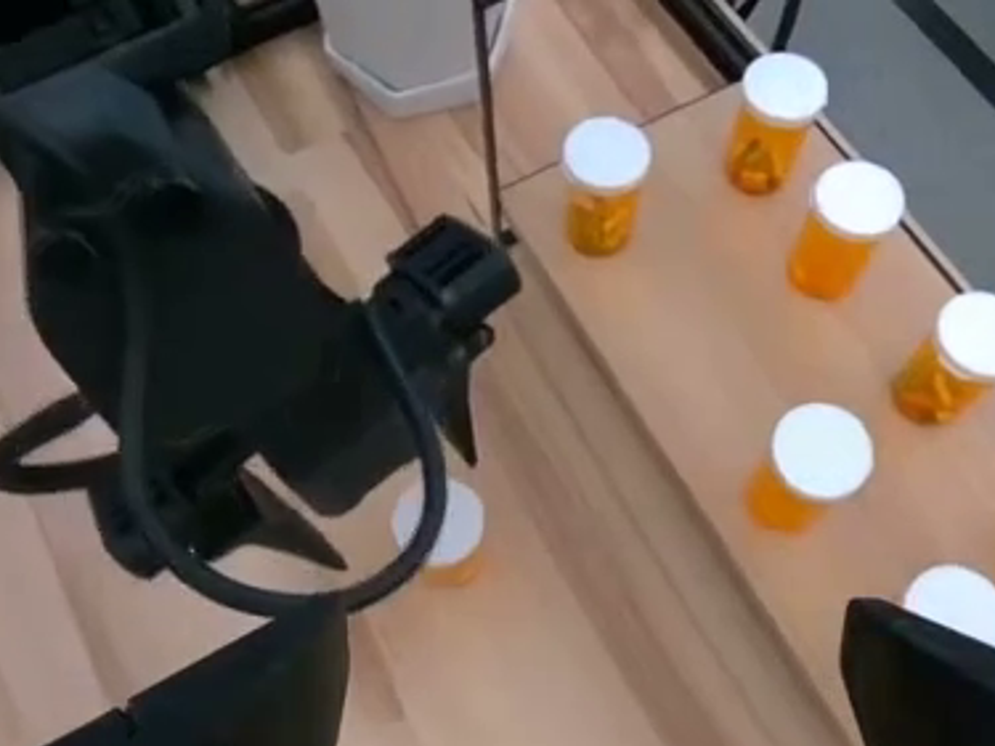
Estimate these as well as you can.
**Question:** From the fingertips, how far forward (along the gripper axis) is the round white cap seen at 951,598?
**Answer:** Roughly 8.9 in

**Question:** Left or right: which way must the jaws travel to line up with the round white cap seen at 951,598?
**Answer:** Right

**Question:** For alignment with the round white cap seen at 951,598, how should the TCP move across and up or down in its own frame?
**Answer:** 6.6 in to the right, 4.6 in down

